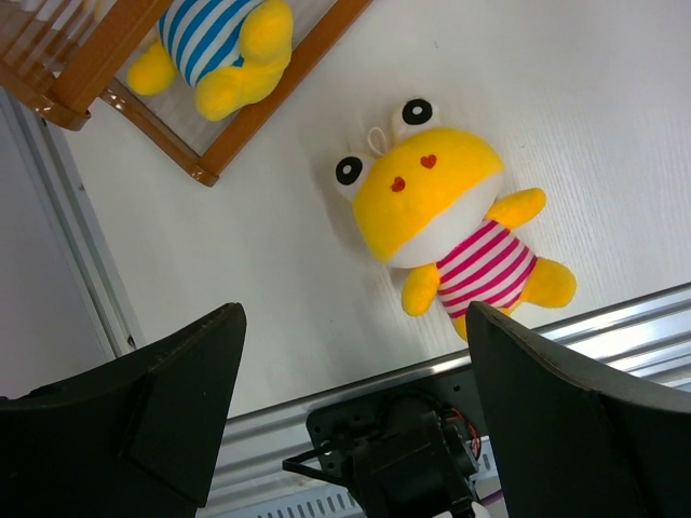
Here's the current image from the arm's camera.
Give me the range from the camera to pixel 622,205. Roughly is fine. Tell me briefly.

Pixel 622,205 appears at a camera distance of 38 centimeters.

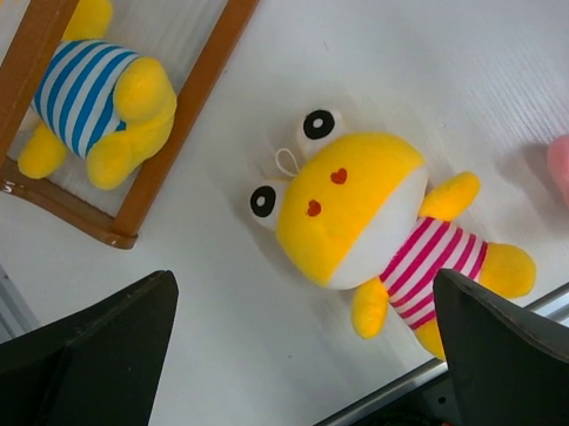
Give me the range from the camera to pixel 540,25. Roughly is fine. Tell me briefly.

Pixel 540,25 appears at a camera distance of 36 centimeters.

